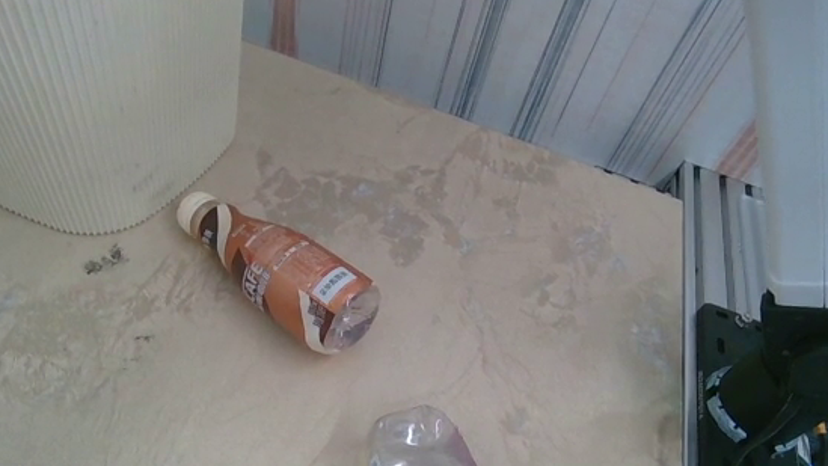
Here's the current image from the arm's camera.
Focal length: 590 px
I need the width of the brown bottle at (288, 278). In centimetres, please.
5.5 cm or so.
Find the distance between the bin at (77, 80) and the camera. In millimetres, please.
The depth is 313 mm.
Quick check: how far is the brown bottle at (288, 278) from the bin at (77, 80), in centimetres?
Roughly 15.7 cm in a straight line.
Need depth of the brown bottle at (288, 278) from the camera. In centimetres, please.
Maybe 37.1 cm.
